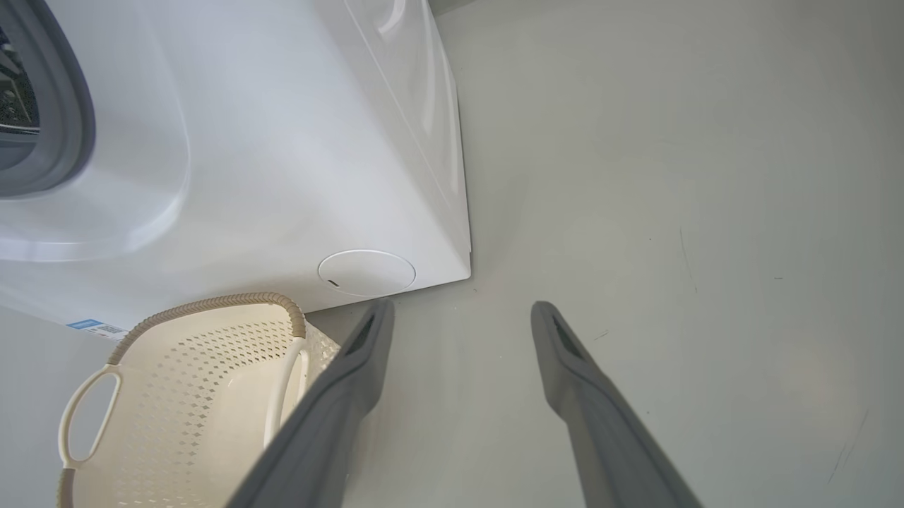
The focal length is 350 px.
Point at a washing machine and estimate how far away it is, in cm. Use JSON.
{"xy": [268, 141], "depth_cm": 23.0}
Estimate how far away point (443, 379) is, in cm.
37.6
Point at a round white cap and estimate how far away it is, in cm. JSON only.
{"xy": [365, 271], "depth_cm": 38.7}
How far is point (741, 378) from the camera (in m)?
0.291
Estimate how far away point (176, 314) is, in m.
0.389
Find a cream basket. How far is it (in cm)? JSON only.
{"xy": [183, 403], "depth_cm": 44.3}
